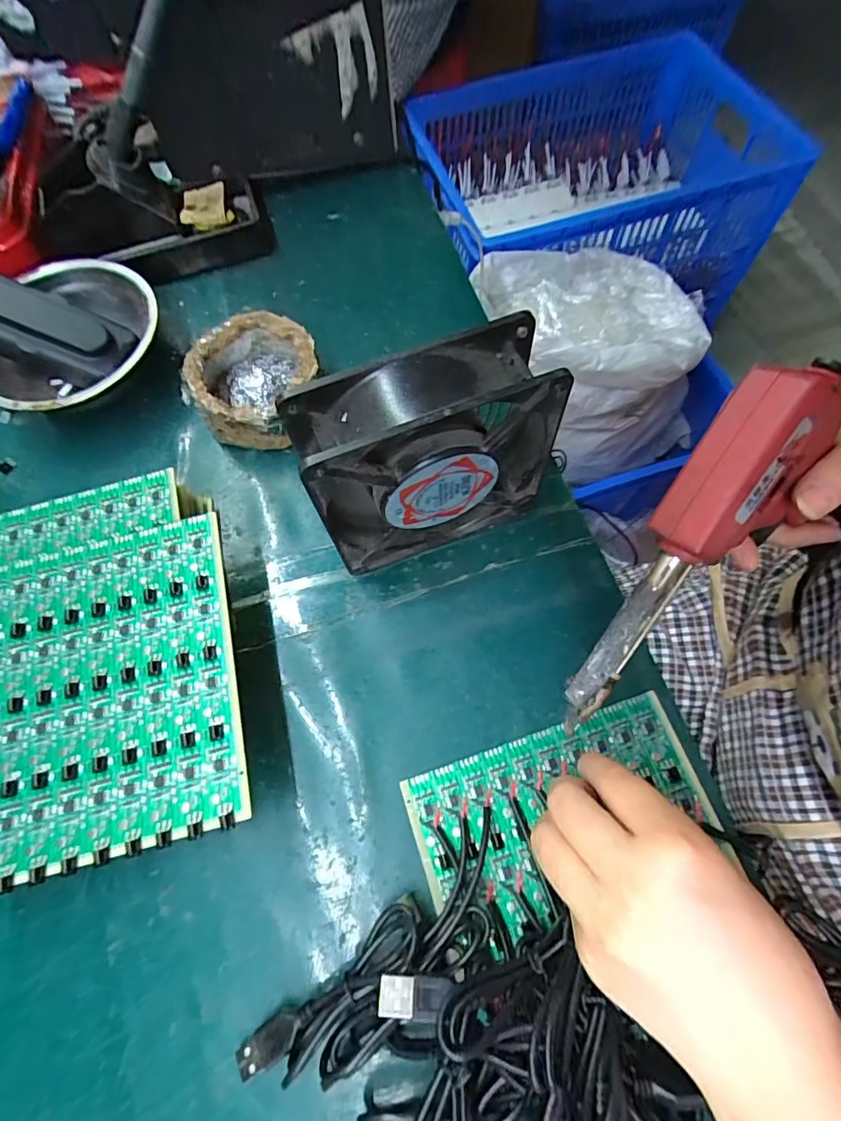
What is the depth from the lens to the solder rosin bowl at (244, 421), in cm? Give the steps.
Edge pixels: (250, 311), (250, 449)
Actual span across the view: about 9.1 cm
Span in pixels = 449 - 311 = 138 px
Focal length: about 500 px
Depth = focal length * actual span / span in pixels = 500 * 9.1 / 138 = 33.0 cm
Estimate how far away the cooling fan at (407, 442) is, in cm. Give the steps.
Edge pixels: (300, 479), (572, 385)
Actual span across the view: about 14.8 cm
Span in pixels = sqrt((572 - 300)^2 + (479 - 385)^2) = 288 px
Depth = focal length * actual span / span in pixels = 500 * 14.8 / 288 = 25.7 cm
